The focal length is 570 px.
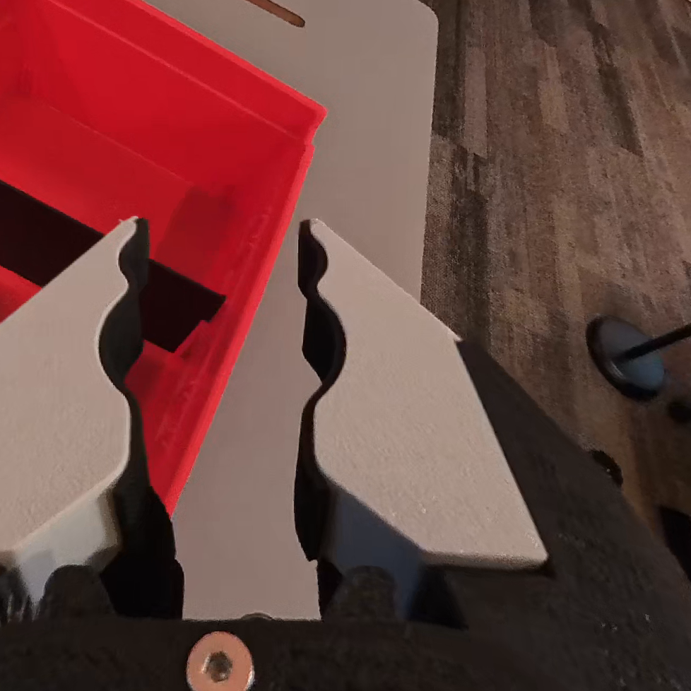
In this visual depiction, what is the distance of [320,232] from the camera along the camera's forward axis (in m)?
0.12

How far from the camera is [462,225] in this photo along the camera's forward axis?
173.8 centimetres

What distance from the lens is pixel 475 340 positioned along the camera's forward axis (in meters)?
1.56

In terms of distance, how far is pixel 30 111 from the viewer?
334mm

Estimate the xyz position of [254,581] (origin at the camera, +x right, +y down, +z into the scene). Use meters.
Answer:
(-0.051, 0.117, 0.307)

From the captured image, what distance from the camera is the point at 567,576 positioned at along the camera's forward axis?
0.07 meters

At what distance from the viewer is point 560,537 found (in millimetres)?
75

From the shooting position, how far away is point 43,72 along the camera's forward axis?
1.059 feet

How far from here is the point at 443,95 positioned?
1.99 m

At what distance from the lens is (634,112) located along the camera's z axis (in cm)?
265.9
